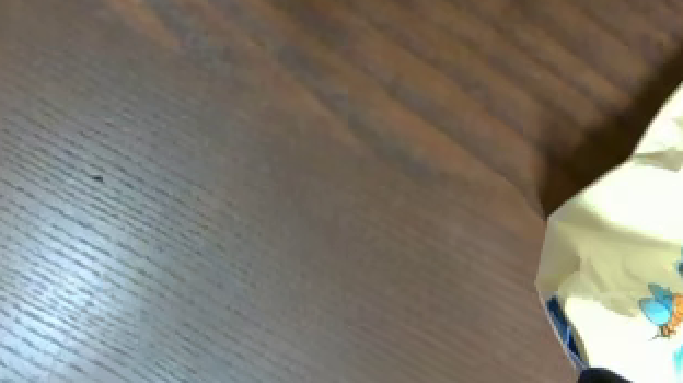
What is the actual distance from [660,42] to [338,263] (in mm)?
134

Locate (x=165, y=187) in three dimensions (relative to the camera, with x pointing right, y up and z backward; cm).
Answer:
(-6.4, 0.2, -25.3)

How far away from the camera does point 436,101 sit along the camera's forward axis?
25.8 centimetres

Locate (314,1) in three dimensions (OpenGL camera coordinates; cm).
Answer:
(-1.0, 6.6, -24.6)

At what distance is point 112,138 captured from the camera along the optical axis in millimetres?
248

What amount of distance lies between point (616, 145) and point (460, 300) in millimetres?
77

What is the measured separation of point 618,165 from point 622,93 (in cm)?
2.5

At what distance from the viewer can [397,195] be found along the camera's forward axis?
0.866ft

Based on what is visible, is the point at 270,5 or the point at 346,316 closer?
the point at 270,5

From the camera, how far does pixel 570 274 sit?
0.791 ft

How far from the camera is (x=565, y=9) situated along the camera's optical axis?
257mm

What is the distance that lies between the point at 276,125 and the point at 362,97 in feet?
0.104

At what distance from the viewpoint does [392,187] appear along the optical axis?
0.863ft

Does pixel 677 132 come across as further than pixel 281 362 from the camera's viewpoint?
No

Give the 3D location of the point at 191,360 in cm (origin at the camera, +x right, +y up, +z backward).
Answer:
(-5.7, -6.4, -26.8)

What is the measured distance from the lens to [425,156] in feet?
0.860

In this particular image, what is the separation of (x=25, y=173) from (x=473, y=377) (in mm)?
184

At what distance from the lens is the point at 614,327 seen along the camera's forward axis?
9.02 inches

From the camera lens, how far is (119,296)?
0.852ft

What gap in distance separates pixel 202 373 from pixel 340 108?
113 mm
